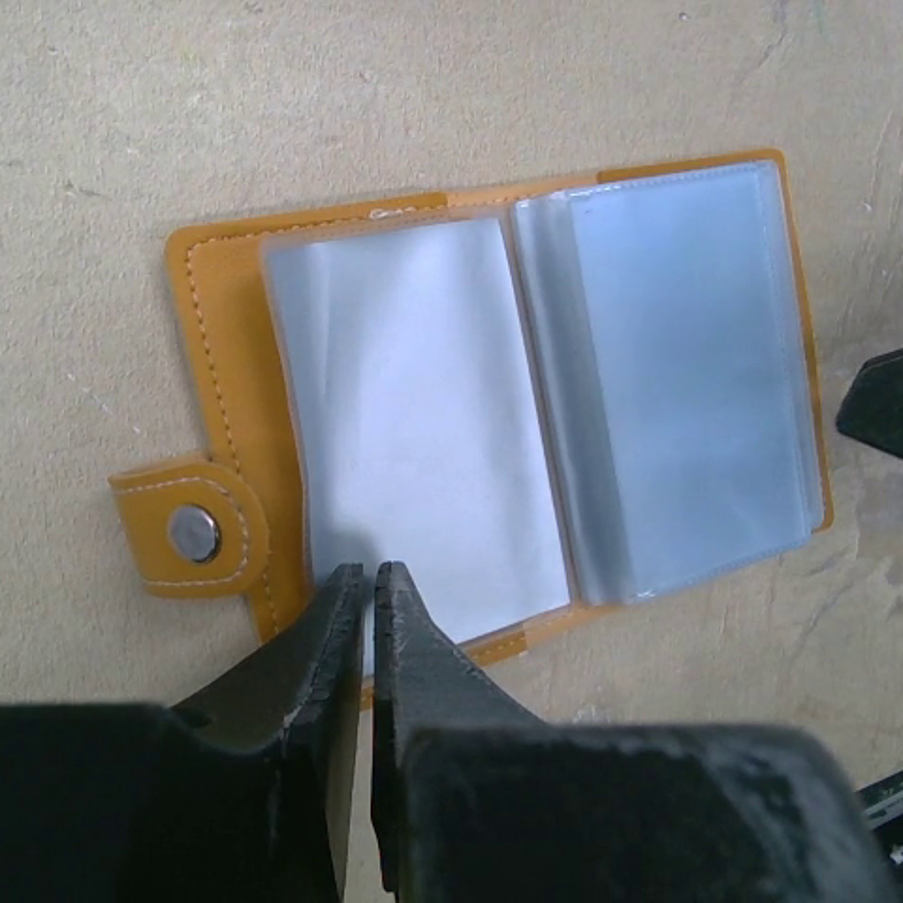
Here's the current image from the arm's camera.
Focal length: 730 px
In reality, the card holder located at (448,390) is 10.5 cm wide.
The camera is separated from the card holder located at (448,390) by 15.4 cm.
